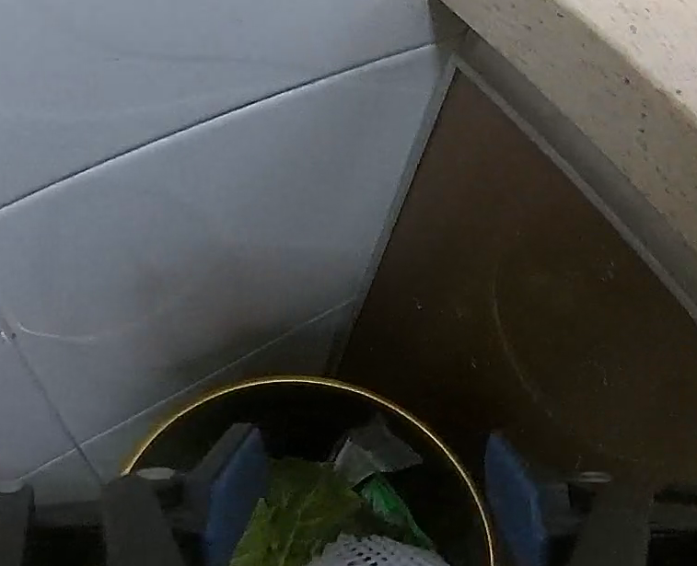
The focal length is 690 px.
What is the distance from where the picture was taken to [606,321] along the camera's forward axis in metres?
0.292

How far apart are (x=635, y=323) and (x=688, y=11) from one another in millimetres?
132

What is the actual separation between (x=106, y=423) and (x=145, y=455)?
31mm

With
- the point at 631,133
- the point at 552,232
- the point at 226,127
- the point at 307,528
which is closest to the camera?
the point at 631,133

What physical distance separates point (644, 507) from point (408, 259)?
332 millimetres

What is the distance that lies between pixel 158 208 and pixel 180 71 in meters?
0.067

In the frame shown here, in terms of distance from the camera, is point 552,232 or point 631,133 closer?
point 631,133

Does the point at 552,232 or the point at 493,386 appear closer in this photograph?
the point at 552,232

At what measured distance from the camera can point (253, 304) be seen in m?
0.390

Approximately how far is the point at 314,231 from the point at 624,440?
19.4 centimetres

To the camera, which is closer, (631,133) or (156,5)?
(156,5)

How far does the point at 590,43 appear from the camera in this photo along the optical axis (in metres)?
0.213

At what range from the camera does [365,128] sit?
12.56 inches

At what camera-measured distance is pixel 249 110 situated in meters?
0.262

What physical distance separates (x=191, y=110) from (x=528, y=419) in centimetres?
25.2

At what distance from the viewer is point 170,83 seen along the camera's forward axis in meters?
0.225

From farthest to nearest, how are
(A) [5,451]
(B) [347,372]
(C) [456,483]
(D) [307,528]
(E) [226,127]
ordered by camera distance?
(B) [347,372]
(D) [307,528]
(C) [456,483]
(A) [5,451]
(E) [226,127]

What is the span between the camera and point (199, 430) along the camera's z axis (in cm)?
39.6

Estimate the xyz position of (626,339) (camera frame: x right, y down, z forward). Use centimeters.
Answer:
(12.2, 2.5, 28.4)

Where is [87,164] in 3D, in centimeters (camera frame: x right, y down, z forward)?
(-9.3, -4.2, 22.9)

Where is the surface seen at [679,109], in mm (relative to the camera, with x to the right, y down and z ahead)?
(105, -55, 197)

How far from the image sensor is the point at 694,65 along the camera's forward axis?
0.209 m

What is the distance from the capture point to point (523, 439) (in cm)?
39.2
